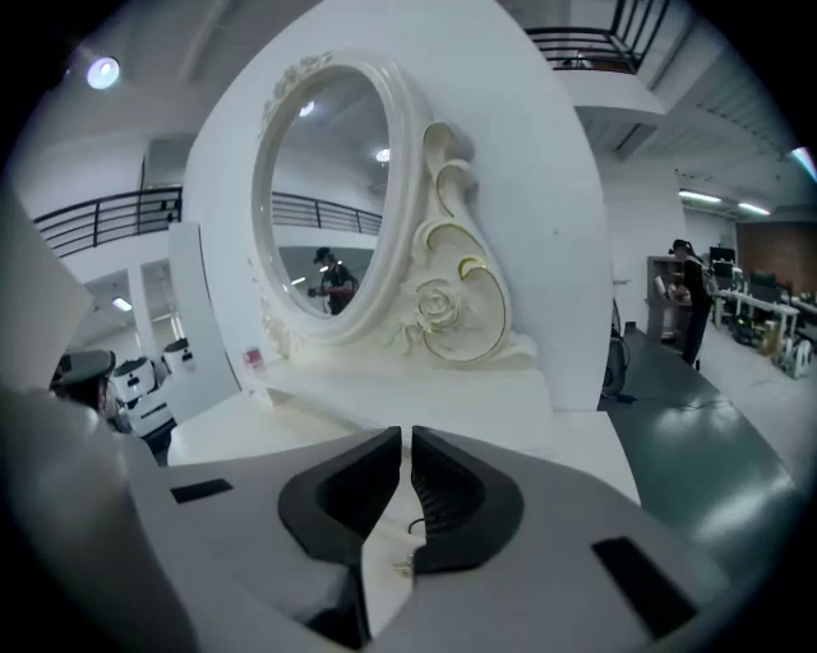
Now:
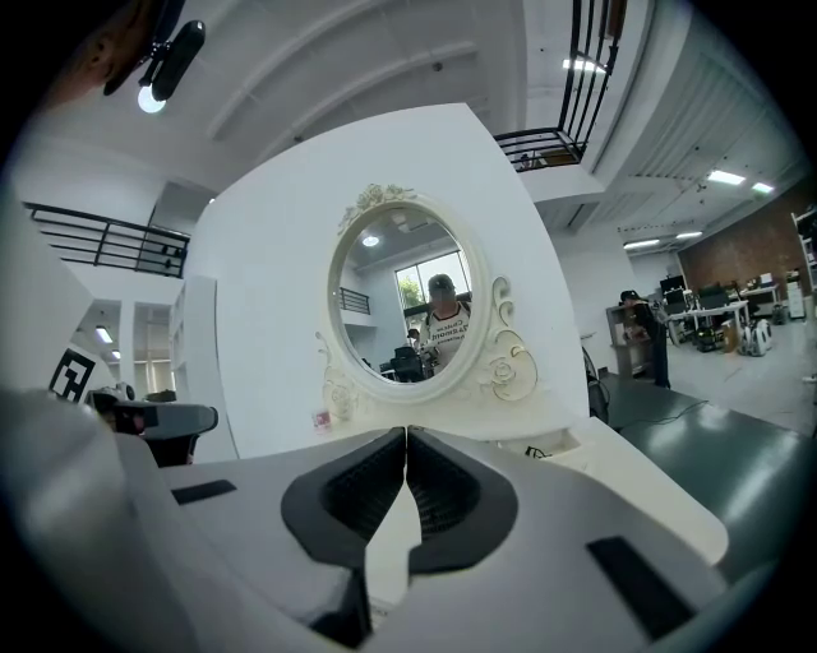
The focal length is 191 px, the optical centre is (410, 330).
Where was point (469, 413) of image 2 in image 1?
[392, 368]
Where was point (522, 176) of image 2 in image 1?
[559, 72]
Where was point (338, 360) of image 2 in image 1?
[266, 288]
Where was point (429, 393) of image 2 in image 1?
[343, 331]
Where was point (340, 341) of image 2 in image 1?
[266, 265]
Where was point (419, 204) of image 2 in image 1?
[337, 65]
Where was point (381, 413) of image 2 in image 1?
[307, 353]
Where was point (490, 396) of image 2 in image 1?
[420, 347]
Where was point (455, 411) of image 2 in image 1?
[374, 361]
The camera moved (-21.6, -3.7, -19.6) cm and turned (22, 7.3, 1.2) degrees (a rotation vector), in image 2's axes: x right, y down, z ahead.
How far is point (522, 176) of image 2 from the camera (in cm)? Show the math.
In image 1: (559, 72)
Lens distortion: too large to triangulate
Estimated depth ≈ 186.1 cm
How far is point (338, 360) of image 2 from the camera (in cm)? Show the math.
In image 1: (266, 288)
Lens distortion: too large to triangulate
Estimated depth ≈ 60.1 cm
